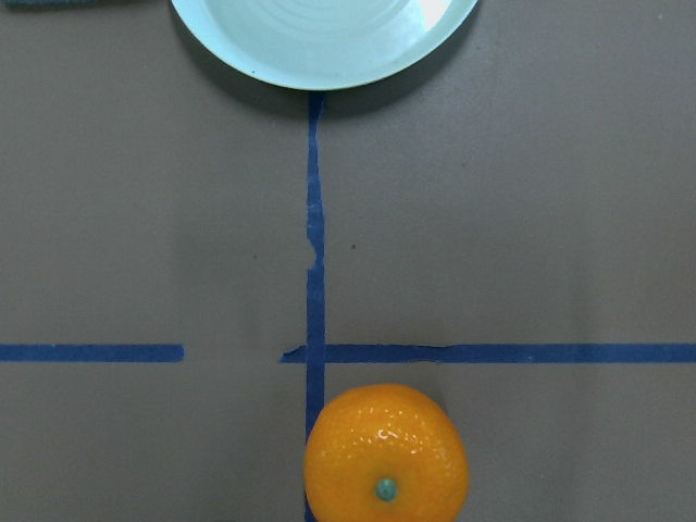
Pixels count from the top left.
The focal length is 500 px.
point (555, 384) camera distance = 26.0 centimetres
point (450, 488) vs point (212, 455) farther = point (212, 455)
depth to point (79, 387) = 27.8 centimetres
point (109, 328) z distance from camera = 28.0 centimetres
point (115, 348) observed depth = 27.8 centimetres
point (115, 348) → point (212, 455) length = 7.9 centimetres
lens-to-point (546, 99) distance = 27.4 centimetres
